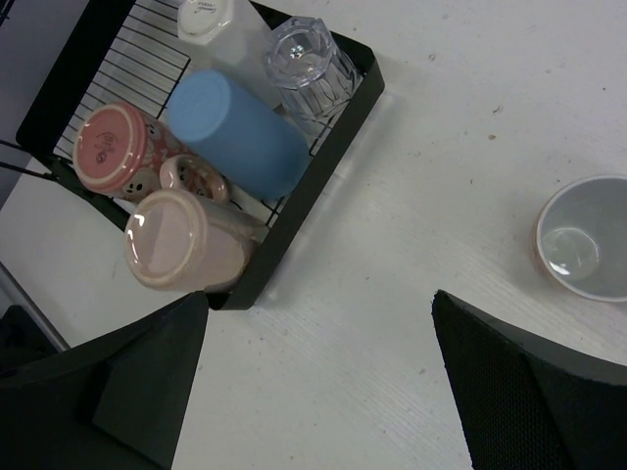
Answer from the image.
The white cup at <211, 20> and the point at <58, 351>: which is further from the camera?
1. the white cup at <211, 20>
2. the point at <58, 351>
2
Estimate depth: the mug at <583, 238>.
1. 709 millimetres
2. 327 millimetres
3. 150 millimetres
2
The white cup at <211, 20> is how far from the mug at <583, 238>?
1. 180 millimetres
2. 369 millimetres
2
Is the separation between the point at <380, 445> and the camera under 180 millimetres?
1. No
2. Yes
1
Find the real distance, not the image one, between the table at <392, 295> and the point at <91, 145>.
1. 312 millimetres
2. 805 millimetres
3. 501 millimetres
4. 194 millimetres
1
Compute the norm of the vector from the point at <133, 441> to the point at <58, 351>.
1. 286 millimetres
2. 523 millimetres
2
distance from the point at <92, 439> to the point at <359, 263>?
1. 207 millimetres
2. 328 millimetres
2
